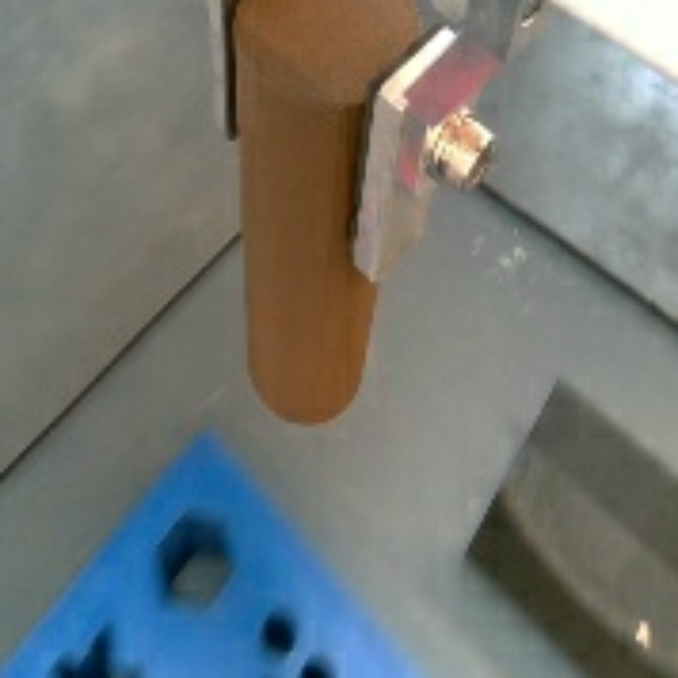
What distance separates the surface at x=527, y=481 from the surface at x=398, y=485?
approximately 0.086 m
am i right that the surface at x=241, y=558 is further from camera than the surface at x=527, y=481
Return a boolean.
false
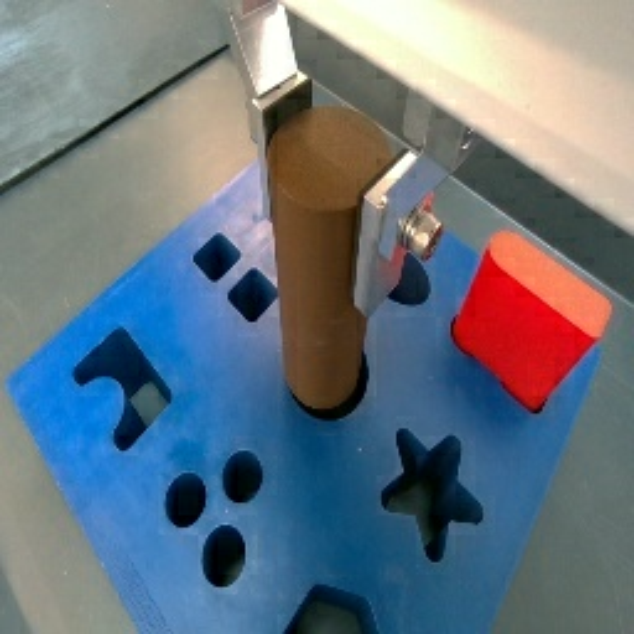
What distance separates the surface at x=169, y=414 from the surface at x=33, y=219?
approximately 0.225 m
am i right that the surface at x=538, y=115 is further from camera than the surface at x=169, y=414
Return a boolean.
false
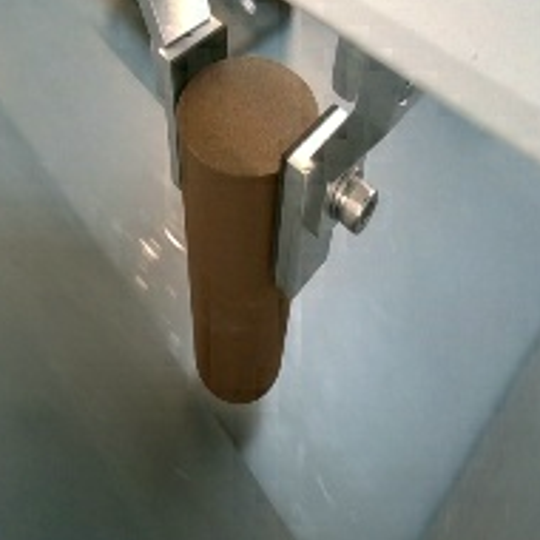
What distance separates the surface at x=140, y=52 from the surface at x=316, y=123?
approximately 0.270 m
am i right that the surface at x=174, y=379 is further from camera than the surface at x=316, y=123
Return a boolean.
true
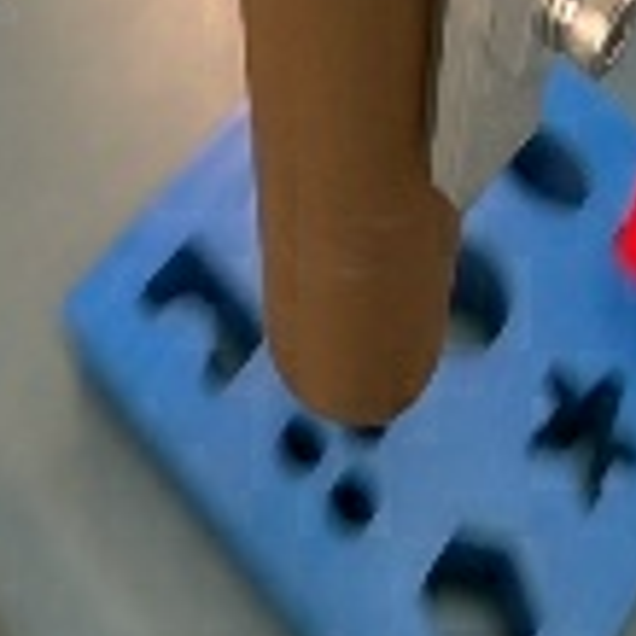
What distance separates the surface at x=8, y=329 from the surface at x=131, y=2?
approximately 0.160 m
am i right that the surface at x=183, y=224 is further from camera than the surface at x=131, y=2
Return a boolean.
false
